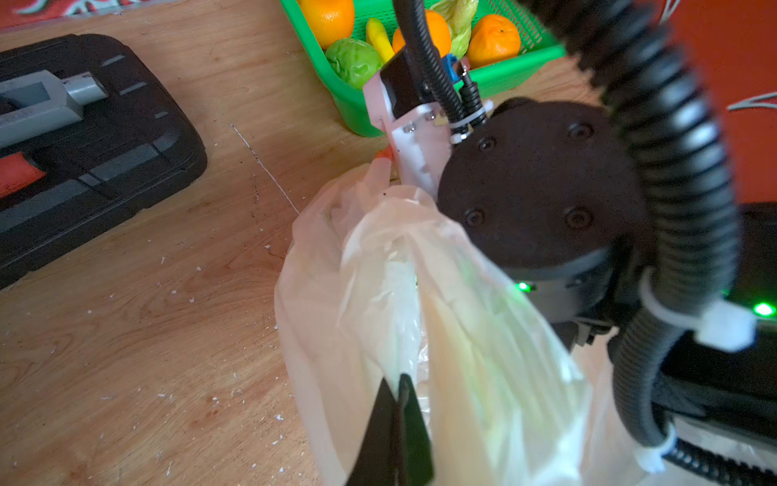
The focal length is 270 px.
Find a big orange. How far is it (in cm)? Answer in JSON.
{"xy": [495, 44], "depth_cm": 37.3}
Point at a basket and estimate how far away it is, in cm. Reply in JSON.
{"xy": [500, 76], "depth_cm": 29.8}
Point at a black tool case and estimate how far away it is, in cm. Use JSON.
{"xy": [117, 160], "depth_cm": 21.7}
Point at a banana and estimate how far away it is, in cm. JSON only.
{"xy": [376, 36], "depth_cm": 35.3}
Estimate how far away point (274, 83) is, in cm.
34.3
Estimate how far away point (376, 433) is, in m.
0.07
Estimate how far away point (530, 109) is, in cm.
9.5
